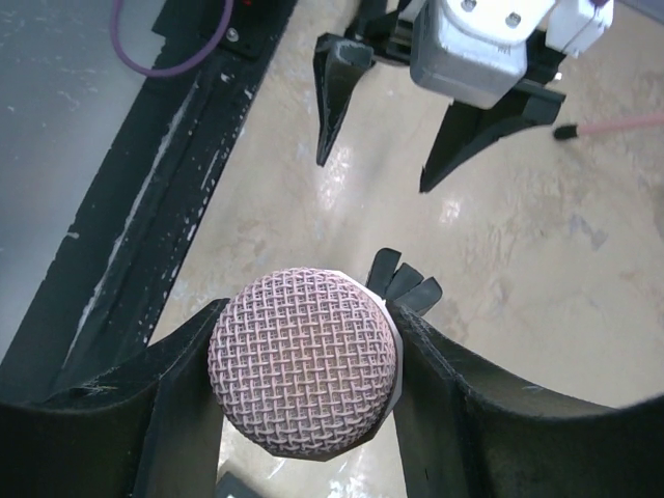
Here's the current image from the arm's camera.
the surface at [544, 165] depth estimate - 22.8 inches.
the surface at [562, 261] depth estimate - 22.0 inches.
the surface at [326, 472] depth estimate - 17.8 inches.
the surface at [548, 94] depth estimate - 9.9 inches.
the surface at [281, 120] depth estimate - 20.0 inches.
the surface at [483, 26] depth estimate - 7.0 inches.
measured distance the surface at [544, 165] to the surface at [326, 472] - 17.6 inches.
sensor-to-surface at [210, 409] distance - 4.3 inches.
